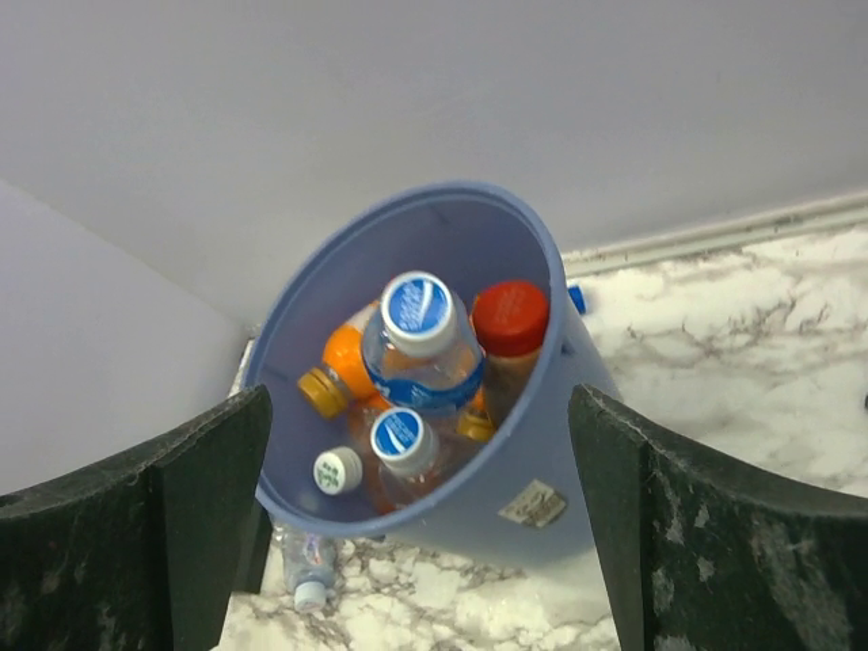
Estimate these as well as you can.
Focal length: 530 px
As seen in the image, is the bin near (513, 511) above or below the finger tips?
below
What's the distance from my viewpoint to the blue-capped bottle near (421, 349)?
8.8 in
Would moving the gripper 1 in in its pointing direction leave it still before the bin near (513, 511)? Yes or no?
yes
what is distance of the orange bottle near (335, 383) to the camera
15.8 in
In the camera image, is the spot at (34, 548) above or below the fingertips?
below
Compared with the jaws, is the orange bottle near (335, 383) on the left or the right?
left
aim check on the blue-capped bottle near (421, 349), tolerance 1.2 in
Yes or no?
no
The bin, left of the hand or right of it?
right
